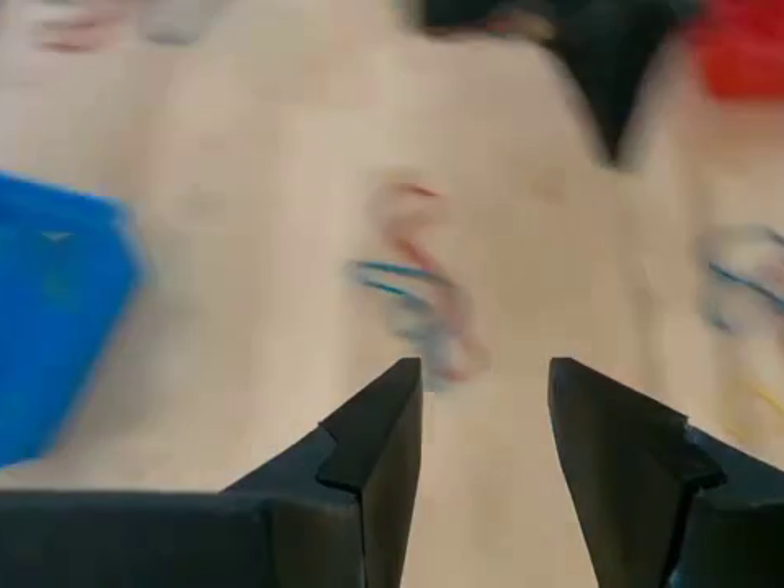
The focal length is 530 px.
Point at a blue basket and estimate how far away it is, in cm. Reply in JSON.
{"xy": [26, 270], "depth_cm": 32.7}
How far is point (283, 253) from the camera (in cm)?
34.4
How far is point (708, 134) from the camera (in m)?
0.396
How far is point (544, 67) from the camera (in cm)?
41.1
